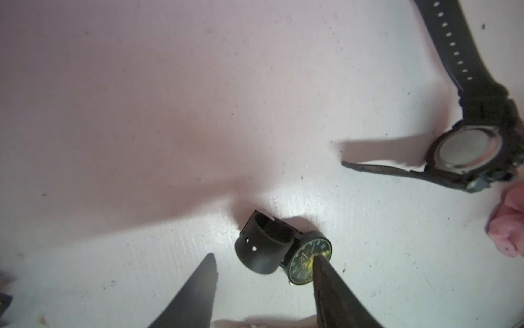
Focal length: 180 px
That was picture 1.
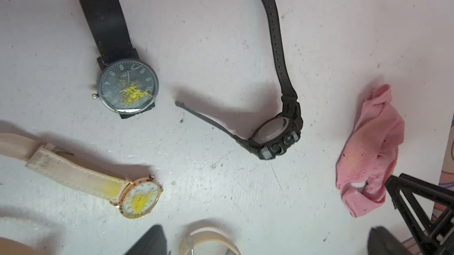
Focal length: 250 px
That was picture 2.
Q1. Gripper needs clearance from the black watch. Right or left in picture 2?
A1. right

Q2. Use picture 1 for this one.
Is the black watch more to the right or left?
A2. right

